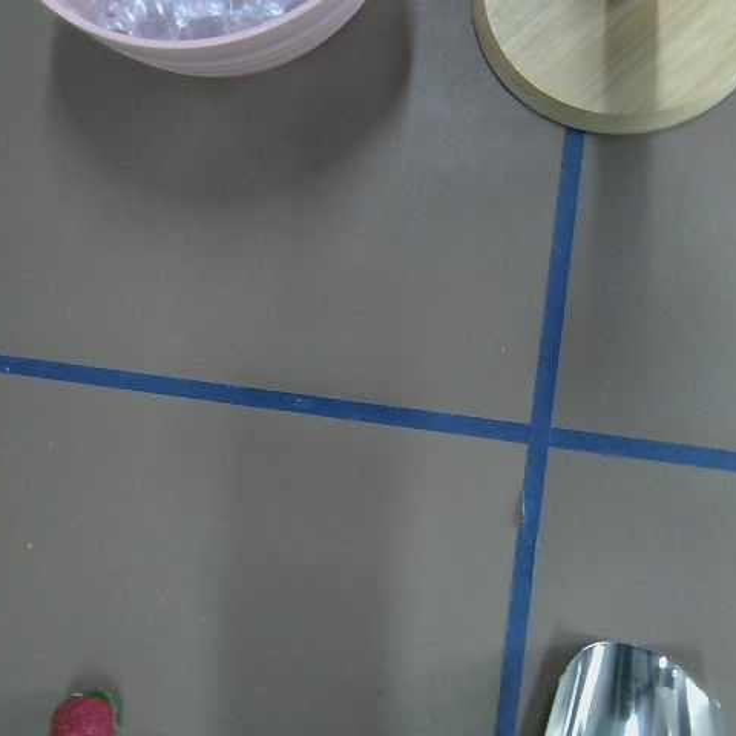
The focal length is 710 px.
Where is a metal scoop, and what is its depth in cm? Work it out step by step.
Pixel: (635, 699)
Endpoints: (557, 688), (703, 688)
Span in pixels = 703 - 557 = 146 px
Real span ~ 6.6 cm
Depth = focal length * real span / span in pixels = 710 * 6.6 / 146 = 32.1 cm
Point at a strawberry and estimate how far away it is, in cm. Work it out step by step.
Pixel: (83, 715)
Endpoints: (54, 712), (120, 712)
Span in pixels = 120 - 54 = 66 px
Real span ~ 3.2 cm
Depth = focal length * real span / span in pixels = 710 * 3.2 / 66 = 34.4 cm
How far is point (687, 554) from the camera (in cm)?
34.3
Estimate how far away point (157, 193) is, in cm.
39.1
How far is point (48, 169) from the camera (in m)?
0.40
